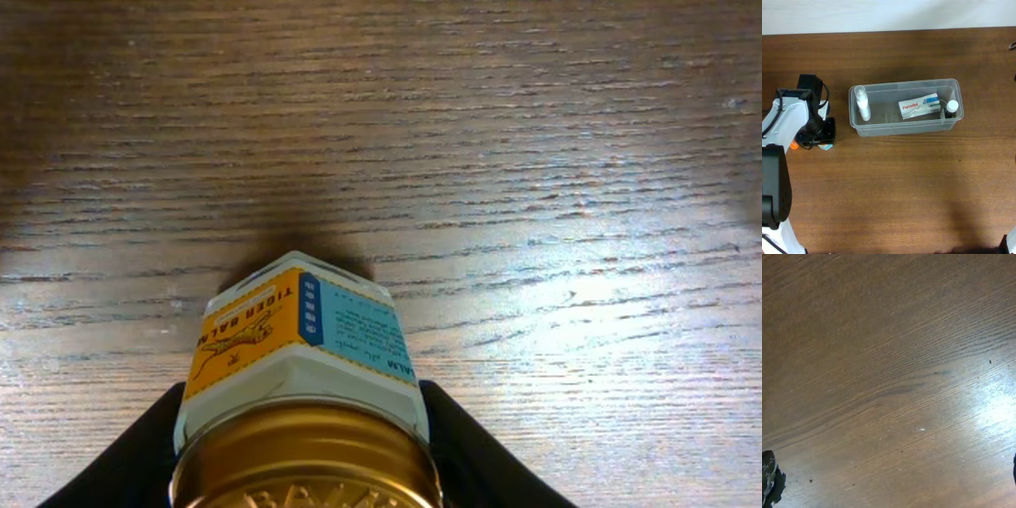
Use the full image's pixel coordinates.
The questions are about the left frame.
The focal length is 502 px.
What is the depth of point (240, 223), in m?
0.102
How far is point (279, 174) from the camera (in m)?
0.097
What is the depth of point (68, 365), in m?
0.115
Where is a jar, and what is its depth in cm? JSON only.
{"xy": [308, 377], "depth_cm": 6.8}
